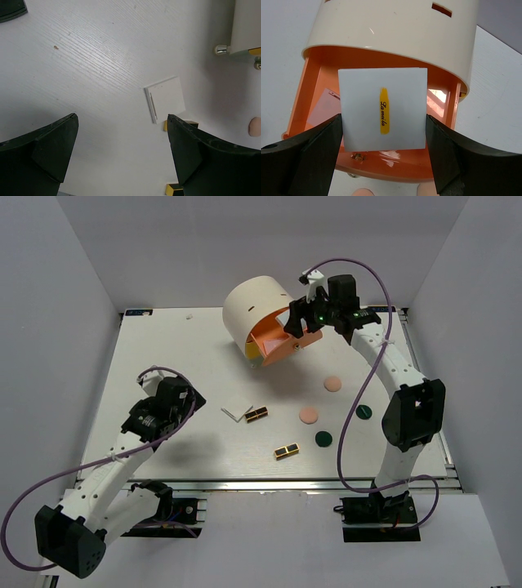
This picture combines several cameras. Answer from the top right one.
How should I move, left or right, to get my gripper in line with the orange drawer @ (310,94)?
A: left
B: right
A

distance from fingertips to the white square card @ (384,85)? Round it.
3 cm

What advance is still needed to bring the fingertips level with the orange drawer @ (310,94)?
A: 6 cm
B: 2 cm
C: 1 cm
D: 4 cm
A

